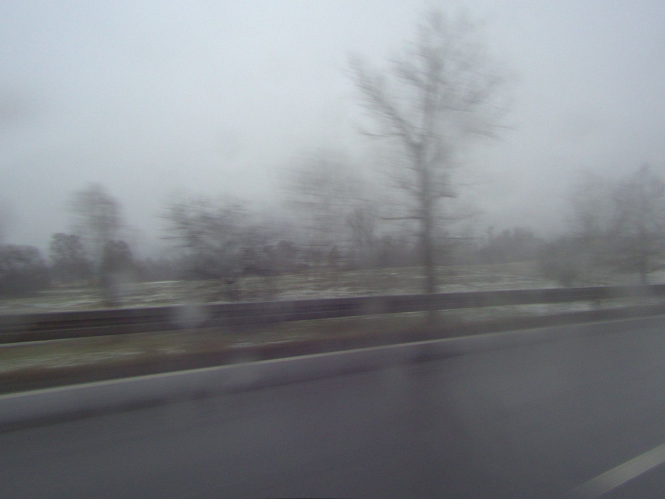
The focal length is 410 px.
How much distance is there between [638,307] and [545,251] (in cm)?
3532

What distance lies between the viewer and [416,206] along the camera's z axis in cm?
3025

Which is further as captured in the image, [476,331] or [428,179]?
[428,179]

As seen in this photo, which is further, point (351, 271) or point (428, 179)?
point (428, 179)

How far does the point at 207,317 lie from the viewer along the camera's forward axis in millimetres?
5511

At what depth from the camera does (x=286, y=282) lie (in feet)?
47.3

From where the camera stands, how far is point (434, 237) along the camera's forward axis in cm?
3035

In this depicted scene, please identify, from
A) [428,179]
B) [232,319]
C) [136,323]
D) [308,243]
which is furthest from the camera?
[428,179]

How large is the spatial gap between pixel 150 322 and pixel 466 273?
2788 cm

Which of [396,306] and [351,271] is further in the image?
[351,271]

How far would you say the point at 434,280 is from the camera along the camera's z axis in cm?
3050

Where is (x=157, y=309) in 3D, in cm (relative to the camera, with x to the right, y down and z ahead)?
(-225, 73, 511)

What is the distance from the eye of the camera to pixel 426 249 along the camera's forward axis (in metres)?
30.2

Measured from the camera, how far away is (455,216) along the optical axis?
1113 inches

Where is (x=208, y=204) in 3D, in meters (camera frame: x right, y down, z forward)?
(-10.19, -3.55, 33.10)

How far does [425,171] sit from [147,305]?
90.1 feet

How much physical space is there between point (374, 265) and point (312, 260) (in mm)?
2112

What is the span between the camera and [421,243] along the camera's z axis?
99.7 ft

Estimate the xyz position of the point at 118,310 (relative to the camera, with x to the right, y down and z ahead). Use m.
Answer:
(-2.60, 0.71, 4.83)

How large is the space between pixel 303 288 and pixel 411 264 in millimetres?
17939

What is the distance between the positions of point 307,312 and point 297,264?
701 centimetres

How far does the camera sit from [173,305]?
205 inches

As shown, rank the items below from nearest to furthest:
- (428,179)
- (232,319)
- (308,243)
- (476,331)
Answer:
(232,319) → (476,331) → (308,243) → (428,179)
